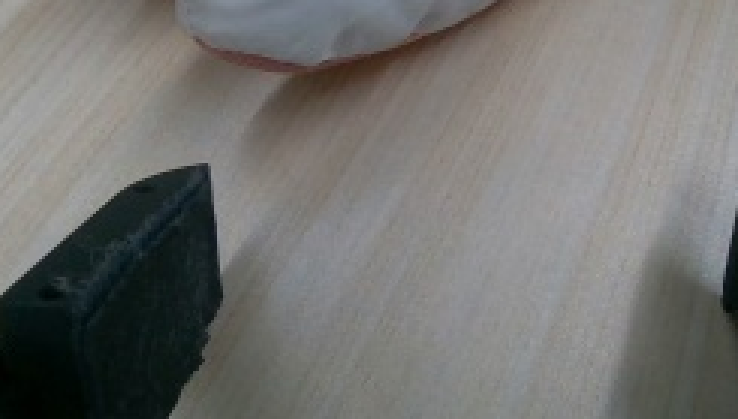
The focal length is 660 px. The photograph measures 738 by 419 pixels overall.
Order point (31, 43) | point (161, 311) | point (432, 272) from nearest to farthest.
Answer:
point (161, 311)
point (432, 272)
point (31, 43)

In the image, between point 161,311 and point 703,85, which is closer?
point 161,311

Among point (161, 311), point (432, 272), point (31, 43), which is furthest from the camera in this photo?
point (31, 43)

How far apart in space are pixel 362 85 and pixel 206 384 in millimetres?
58

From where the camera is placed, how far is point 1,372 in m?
0.065

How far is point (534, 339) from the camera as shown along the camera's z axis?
0.332 feet

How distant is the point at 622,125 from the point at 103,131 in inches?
3.69

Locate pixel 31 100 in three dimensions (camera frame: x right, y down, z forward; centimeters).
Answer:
(-6.2, -2.0, 12.4)

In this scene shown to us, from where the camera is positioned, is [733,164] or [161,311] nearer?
[161,311]

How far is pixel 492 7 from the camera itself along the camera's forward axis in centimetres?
12.8

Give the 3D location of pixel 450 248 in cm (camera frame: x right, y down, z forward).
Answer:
(1.3, 0.6, 10.8)

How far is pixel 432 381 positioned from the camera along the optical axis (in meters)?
0.100

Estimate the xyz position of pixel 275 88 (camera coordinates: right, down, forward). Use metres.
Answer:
(-0.017, -0.023, 0.122)

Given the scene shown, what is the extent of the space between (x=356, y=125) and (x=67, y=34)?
0.061m

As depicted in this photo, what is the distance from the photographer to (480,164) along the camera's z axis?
0.114 meters

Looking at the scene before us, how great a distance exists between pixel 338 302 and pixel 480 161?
0.113 feet

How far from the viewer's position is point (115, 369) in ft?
0.223

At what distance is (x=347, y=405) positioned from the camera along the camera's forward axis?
0.099 meters

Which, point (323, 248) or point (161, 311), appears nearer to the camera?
point (161, 311)

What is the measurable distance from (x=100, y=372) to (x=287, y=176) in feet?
0.181

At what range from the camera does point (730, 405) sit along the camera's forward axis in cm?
9.5

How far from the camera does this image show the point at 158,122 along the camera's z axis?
12.1 centimetres

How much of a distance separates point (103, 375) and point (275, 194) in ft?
0.171
